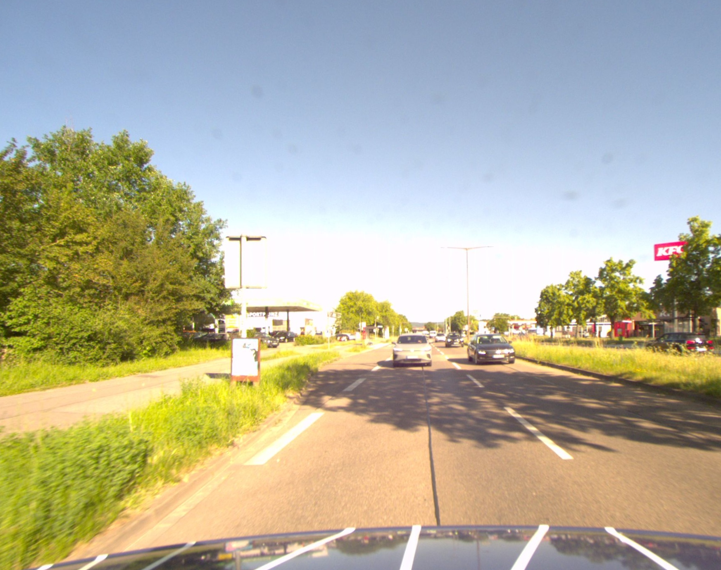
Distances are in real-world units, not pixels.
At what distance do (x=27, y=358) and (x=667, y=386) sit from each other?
18.3 m

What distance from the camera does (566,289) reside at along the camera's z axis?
2325 inches

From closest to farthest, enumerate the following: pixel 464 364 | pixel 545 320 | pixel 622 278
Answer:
pixel 464 364 < pixel 622 278 < pixel 545 320

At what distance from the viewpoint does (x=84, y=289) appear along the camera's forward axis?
15418 mm

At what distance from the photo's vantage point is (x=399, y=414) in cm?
737

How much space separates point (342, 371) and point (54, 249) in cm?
1148

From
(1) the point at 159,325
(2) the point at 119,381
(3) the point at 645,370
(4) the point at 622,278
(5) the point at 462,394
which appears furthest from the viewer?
(4) the point at 622,278

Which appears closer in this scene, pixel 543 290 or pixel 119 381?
pixel 119 381

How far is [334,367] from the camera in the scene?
19.4 metres

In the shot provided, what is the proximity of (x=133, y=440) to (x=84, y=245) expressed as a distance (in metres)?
13.5

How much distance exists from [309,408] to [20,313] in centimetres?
1026

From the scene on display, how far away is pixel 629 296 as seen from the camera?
45.1m

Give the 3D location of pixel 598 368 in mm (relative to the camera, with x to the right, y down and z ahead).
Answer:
(8106, 2769, 11397)

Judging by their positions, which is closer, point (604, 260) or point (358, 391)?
point (358, 391)

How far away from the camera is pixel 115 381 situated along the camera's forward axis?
12992 millimetres

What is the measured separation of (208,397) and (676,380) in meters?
11.1

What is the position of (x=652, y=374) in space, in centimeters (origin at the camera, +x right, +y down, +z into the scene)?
(873, 261, 975)

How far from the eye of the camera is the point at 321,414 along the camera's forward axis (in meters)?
7.98

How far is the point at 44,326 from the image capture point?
1362 centimetres

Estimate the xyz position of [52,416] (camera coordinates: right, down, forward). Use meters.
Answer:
(-5.86, 2.62, 8.02)

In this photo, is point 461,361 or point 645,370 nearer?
point 645,370

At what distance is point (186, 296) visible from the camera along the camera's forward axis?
22.9 meters

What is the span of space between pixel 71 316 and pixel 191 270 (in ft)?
27.1
